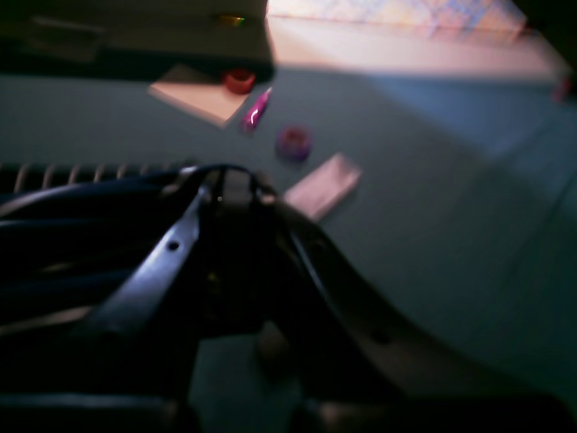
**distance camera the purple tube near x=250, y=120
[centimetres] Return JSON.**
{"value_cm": 49.9}

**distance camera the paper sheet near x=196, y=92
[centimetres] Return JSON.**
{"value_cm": 52.1}

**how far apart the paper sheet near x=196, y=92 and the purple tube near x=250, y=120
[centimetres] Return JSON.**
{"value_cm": 9.5}

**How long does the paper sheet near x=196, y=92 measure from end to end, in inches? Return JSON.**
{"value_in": 5.0}

